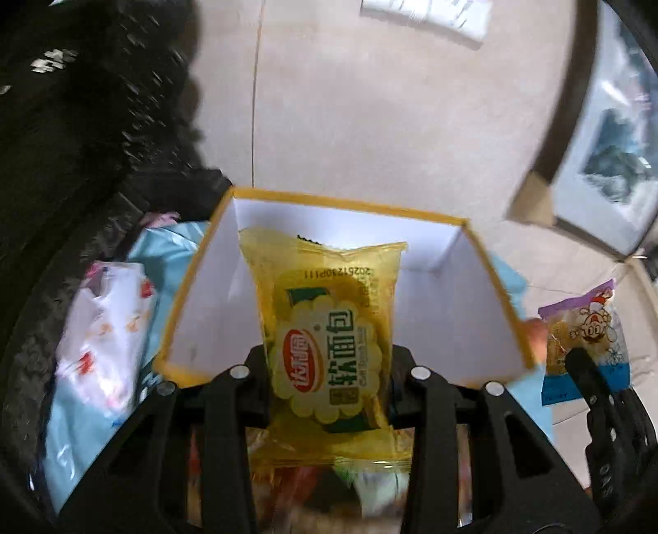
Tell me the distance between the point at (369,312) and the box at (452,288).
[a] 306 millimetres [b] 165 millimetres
a
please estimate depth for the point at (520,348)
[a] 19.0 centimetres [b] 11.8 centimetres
a
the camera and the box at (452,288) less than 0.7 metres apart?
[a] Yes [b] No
a
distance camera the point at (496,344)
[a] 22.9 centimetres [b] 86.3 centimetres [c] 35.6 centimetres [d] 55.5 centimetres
a
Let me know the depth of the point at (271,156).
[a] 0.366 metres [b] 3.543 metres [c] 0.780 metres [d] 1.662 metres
a
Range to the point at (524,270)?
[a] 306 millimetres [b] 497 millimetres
b
